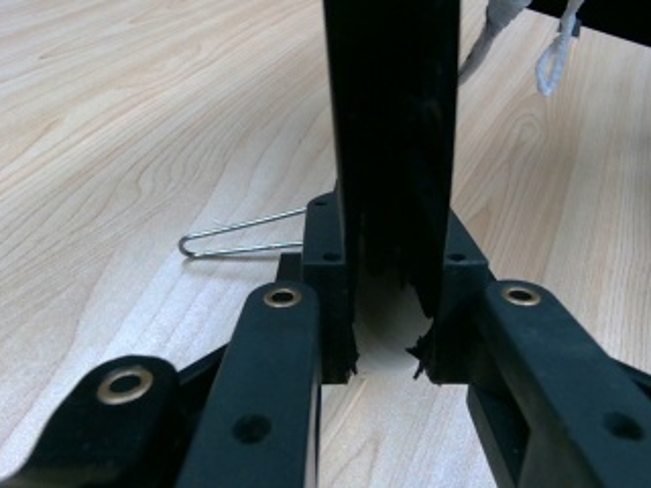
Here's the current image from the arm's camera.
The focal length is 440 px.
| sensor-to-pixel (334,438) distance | 6.0 inches |
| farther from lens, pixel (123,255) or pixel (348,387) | Pixel (123,255) |
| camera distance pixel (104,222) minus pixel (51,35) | -4.2 inches |
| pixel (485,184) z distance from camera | 10.0 inches |
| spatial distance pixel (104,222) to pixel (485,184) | 8.0 inches |
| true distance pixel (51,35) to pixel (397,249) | 13.6 inches |
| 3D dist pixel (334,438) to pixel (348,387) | 0.8 inches |
